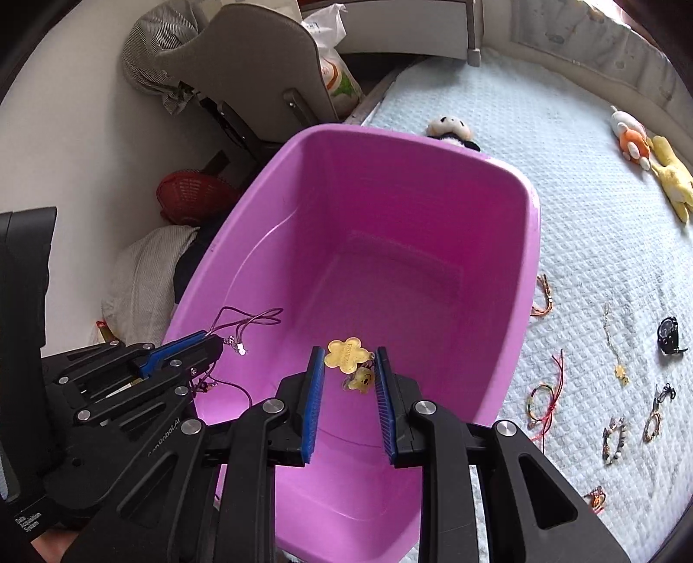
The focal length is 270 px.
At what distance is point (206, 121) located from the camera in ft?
2.812

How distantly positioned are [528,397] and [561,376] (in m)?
0.058

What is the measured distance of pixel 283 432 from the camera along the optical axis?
0.071 meters

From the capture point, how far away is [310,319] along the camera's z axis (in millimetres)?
372

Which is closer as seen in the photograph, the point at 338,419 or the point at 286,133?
the point at 338,419

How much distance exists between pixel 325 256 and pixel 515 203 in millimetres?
265

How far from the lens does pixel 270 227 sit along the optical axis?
0.266 m

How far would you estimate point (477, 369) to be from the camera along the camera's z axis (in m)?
0.174

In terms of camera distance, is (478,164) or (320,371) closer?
(320,371)

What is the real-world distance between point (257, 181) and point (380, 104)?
47.8 cm

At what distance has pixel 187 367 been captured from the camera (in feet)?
0.405

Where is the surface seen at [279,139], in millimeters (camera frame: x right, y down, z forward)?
(-210, -481, 700)

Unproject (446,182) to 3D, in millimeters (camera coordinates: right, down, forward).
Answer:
(96, -111, 230)

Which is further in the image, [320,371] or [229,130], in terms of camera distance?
[229,130]

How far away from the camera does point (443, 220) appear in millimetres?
283

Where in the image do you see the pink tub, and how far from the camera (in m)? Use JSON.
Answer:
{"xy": [531, 260], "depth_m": 0.156}

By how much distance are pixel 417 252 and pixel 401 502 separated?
30.9 centimetres

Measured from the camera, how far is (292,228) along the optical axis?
0.297 metres
